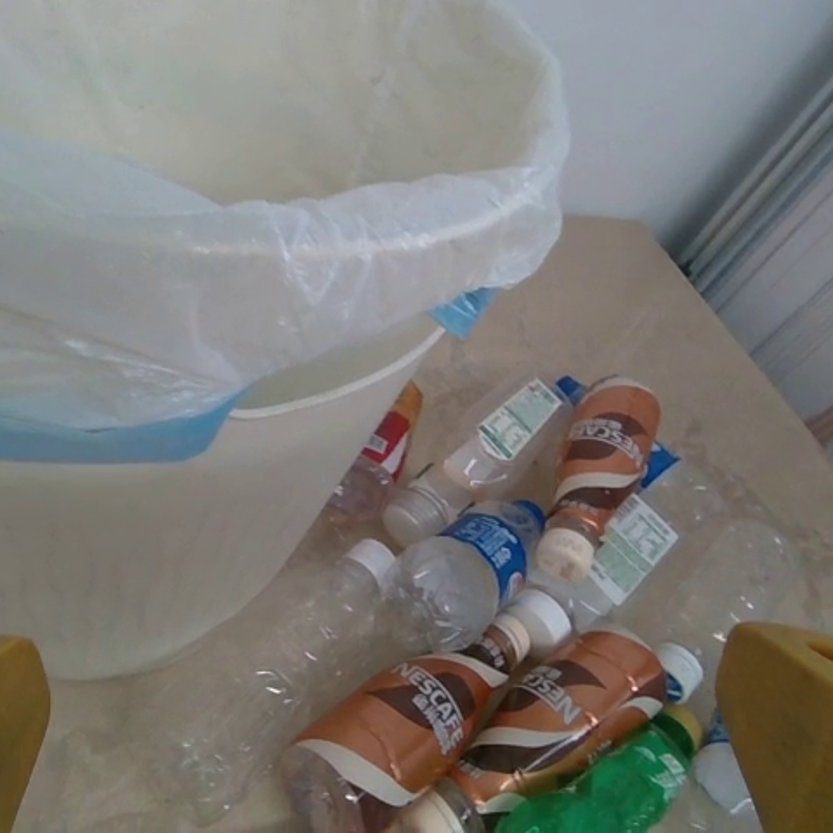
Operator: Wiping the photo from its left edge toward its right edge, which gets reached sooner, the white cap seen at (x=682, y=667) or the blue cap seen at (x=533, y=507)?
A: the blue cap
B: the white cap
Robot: A
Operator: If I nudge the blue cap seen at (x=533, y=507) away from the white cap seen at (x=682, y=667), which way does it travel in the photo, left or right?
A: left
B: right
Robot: A
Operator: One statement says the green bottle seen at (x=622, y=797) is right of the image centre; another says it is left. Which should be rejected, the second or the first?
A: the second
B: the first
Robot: A
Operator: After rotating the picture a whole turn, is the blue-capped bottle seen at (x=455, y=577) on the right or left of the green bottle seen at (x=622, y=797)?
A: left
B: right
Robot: A
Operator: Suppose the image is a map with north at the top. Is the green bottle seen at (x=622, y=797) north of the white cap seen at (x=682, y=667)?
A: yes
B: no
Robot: B
